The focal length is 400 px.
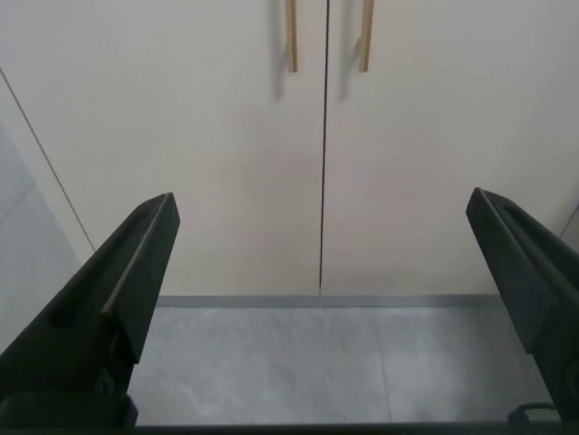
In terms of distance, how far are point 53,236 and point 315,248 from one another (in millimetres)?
445

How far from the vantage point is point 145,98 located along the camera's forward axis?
0.511 m

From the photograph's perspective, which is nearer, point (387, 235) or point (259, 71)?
point (259, 71)

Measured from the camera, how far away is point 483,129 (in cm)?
53.3

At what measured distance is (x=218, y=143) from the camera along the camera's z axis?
1.824ft

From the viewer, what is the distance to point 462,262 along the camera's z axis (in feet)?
2.390

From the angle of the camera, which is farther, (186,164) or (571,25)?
(186,164)

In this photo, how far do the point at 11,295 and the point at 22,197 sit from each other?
5.61 inches

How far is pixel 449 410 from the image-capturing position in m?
0.725

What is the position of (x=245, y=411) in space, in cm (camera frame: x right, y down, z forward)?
(-8.4, 37.3, 74.3)

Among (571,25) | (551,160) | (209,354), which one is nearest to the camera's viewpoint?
(571,25)

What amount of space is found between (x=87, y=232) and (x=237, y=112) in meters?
0.361

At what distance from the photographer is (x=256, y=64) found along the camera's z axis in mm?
479

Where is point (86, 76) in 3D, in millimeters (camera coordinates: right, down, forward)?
(-256, -177, 492)

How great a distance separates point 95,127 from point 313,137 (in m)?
0.301

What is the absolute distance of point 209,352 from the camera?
838 millimetres

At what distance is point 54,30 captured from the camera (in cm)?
45.4
